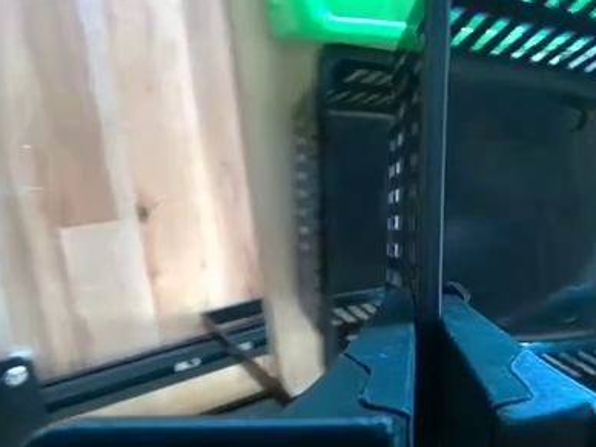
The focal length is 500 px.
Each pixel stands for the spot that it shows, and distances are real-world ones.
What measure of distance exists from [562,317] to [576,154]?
67 millimetres

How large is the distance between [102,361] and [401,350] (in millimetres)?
308

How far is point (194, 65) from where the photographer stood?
34.8 centimetres

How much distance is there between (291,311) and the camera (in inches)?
8.76

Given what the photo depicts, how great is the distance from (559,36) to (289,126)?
0.107 meters

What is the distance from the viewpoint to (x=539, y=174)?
18.7cm

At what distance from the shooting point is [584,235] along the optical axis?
0.192 meters

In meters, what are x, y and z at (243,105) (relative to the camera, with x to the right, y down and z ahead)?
(-0.022, -0.049, 0.214)

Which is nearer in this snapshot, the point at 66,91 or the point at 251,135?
the point at 251,135

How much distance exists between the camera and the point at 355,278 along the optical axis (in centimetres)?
19.2

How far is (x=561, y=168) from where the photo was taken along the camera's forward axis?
0.188m

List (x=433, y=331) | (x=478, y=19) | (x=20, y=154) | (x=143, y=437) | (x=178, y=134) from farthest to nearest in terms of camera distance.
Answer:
(x=178, y=134) > (x=20, y=154) > (x=478, y=19) > (x=433, y=331) > (x=143, y=437)

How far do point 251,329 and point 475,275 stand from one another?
218 mm

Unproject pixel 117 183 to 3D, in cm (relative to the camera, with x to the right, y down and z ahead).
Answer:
(-11.2, -2.5, 33.6)

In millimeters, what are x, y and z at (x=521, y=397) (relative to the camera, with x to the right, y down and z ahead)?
(28, 22, 58)

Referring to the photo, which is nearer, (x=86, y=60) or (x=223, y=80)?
(x=86, y=60)

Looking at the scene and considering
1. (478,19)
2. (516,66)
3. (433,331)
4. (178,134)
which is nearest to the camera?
(433,331)

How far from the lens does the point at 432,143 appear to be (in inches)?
3.64

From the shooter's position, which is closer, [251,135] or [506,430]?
[506,430]

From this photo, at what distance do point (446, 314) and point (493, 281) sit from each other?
0.345 ft

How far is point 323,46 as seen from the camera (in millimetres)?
158

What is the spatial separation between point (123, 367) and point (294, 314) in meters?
0.167

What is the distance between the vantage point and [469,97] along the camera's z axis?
17.5cm
